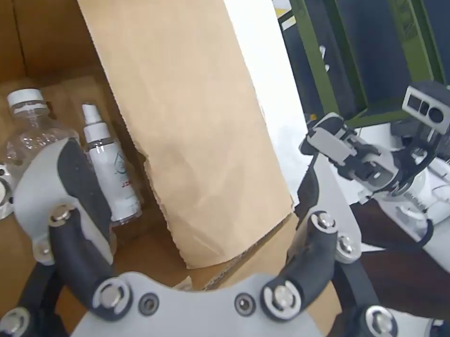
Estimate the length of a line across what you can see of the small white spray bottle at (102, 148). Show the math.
Real size ≈ 13.9 cm
Edge pixels: (85, 103), (130, 218)
Size in the image = √((130 - 85)² + (218 - 103)²) = 123 px
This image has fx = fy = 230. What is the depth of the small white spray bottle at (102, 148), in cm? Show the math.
Distance = focal length × real size / size in the image = 230 × 13.9 / 123 = 26.0 cm
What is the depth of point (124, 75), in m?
0.158
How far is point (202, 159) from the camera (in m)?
0.180
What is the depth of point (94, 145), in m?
0.247
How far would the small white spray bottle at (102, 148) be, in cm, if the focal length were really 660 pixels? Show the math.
Distance = focal length × real size / size in the image = 660 × 13.9 / 123 = 74.6 cm
